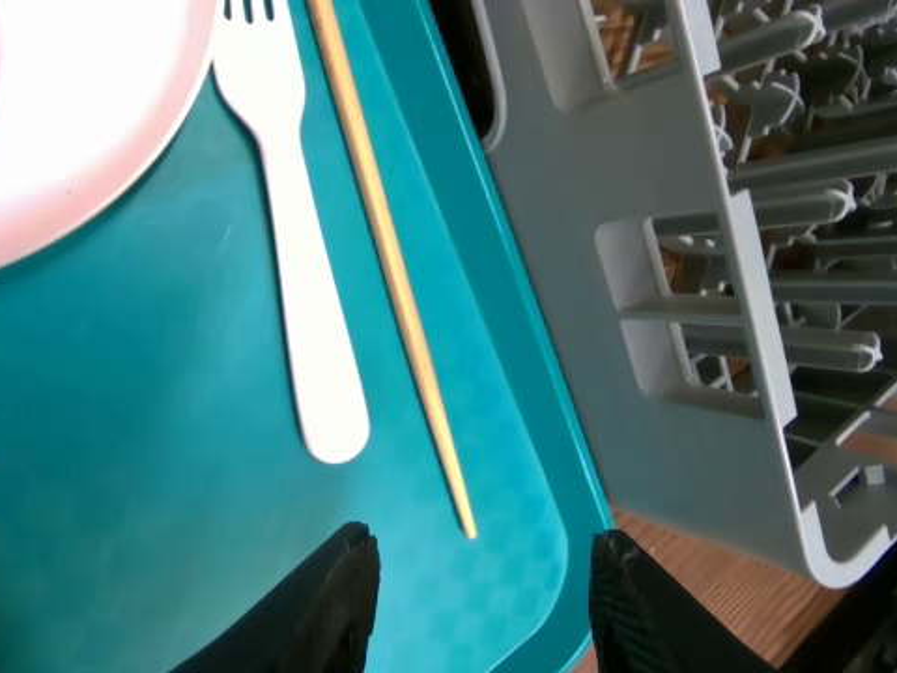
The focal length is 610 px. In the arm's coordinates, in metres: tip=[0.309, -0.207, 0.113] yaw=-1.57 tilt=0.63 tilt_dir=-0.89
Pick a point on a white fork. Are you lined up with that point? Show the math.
White fork: at (256, 58)
Spot straight below the gripper: (305, 418)
Gap right in the image ≈ -0.014 m
Gap up in the image ≈ 0.109 m
Image right, in the arm's axes = (cos(yaw), sin(yaw)) = (cos(-1.57), sin(-1.57)) = (0.001, -1.000)
Image up, in the arm's axes = (-sin(yaw), cos(yaw)) = (1.000, 0.001)
Move = gap right · image right + gap up · image up = -0.014 · (0.001, -1.000) + 0.109 · (1.000, 0.001) = (0.109, 0.014) m
Goal = tip + move = (0.309, -0.207) + (0.109, 0.014) = (0.418, -0.193) m
Length of the move = √(0.109² + 0.014²) = 0.110 m
Lined up (within 0.02 m)? 0.110 ≥ 0.02, so no
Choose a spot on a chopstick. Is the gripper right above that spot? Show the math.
Chopstick: at (331, 45)
Spot straight below the gripper: (305, 418)
Gap right in the image ≈ 0.008 m
Gap up in the image ≈ 0.117 m
Image right, in the arm's axes = (cos(yaw), sin(yaw)) = (cos(-1.57), sin(-1.57)) = (0.001, -1.000)
Image up, in the arm's axes = (-sin(yaw), cos(yaw)) = (1.000, 0.001)
Move = gap right · image right + gap up · image up = 0.008 · (0.001, -1.000) + 0.117 · (1.000, 0.001) = (0.117, -0.008) m
Goal = tip + move = (0.309, -0.207) + (0.117, -0.008) = (0.426, -0.215) m
Length of the move = √(0.117² + (-0.008)²) = 0.117 m
Lined up (within 0.02 m)? 0.117 ≥ 0.02, so no
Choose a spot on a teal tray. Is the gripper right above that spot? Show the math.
Teal tray: at (113, 496)
Spot straight below the gripper: (305, 418)
Gap right in the image ≈ -0.054 m
Gap up in the image ≈ -0.019 m
Image right, in the arm's axes = (cos(yaw), sin(yaw)) = (cos(-1.57), sin(-1.57)) = (0.001, -1.000)
Image up, in the arm's axes = (-sin(yaw), cos(yaw)) = (1.000, 0.001)
Move = gap right · image right + gap up · image up = -0.054 · (0.001, -1.000) + (-0.019) · (1.000, 0.001) = (-0.019, 0.054) m
Goal = tip + move = (0.309, -0.207) + (-0.019, 0.054) = (0.290, -0.153) m
Length of the move = √((-0.019)² + 0.054²) = 0.057 m
Lined up (within 0.02 m)? 0.057 ≥ 0.02, so no
